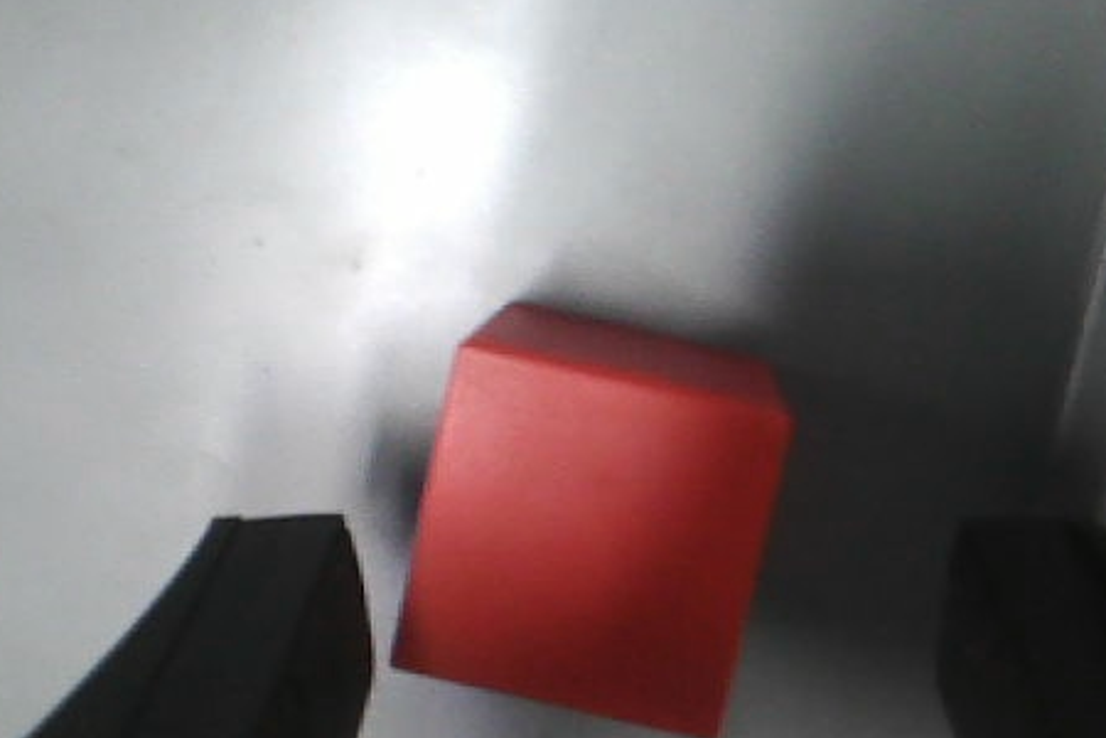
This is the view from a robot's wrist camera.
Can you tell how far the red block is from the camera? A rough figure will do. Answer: 13 centimetres.
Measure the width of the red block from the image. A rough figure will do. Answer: 4 centimetres.
